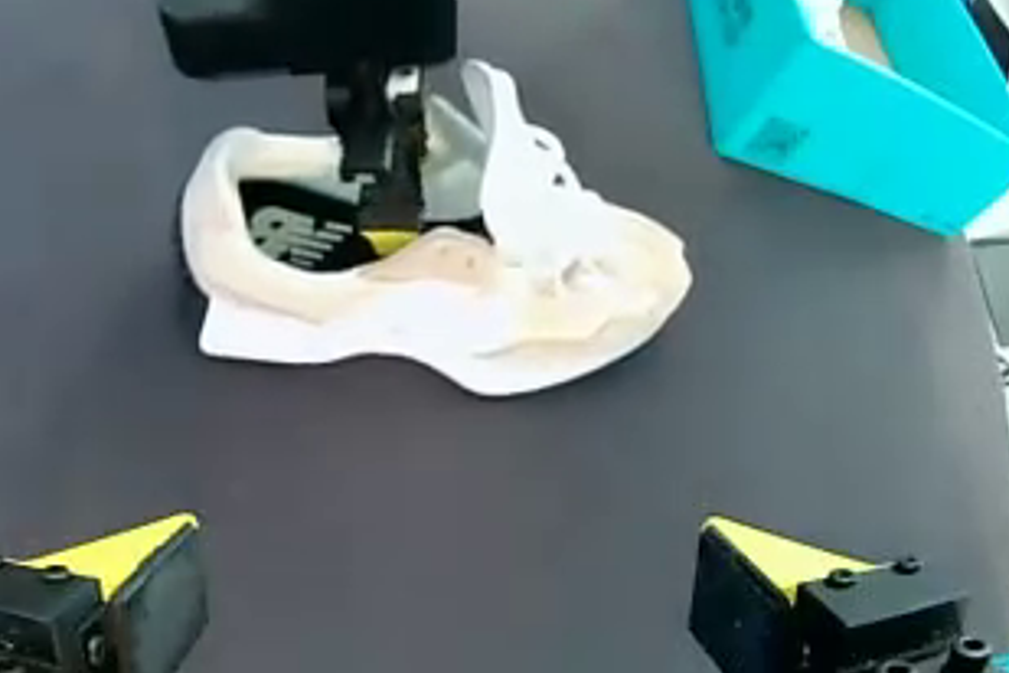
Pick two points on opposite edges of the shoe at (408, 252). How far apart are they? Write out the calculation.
Actual size ≈ 21.1 cm
Opposite edges: (208, 310), (600, 198)
Size in pixels = √((600 − 208)² + (310 − 198)²) = 408 px
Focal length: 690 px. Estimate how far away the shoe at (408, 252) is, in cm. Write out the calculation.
Depth = focal length × actual size / size in pixels = 690 × 21.1 / 408 = 35.7 cm
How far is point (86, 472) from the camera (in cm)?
31.3
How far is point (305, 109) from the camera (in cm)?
45.3
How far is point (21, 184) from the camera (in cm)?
37.8
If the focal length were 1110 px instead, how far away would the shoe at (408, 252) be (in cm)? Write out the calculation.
Depth = focal length × actual size / size in pixels = 1110 × 21.1 / 408 = 57.4 cm
